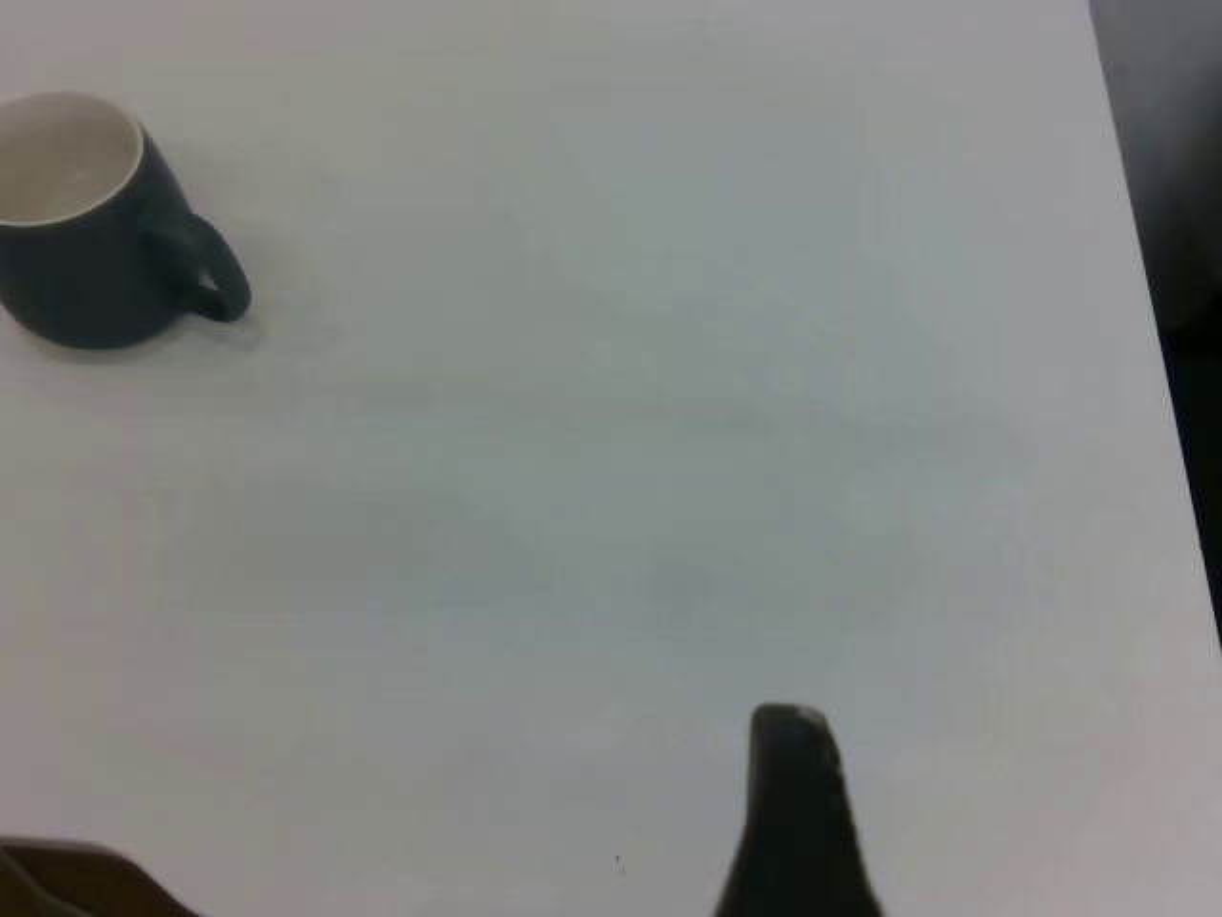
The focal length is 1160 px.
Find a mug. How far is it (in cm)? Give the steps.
Pixel: (107, 256)
Edge pixels: (125, 109), (125, 344)
Apparent size = 344 − 109 = 235 px
Actual size ≈ 11.0 cm
Depth = focal length × actual size / apparent size = 1160 × 11.0 / 235 = 54.3 cm
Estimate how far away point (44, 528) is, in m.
0.51
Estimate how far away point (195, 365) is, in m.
0.56
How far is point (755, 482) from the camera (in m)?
0.53
